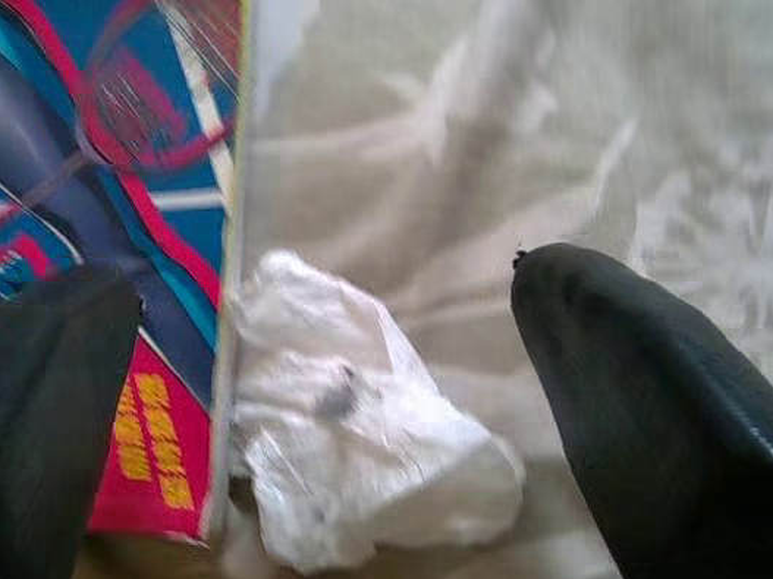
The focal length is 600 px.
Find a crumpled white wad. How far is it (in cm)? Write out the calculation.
Location: (357, 433)
Endpoints: (346, 280), (395, 545)
Size in the image = sqrt((395 - 346)**2 + (545 - 280)**2) = 269 px
Physical size ~ 5.4 cm
Depth = focal length * physical size / size in the image = 600 * 5.4 / 269 = 12.0 cm
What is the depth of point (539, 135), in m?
0.142
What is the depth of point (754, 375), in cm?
6.1
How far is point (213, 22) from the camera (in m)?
0.133
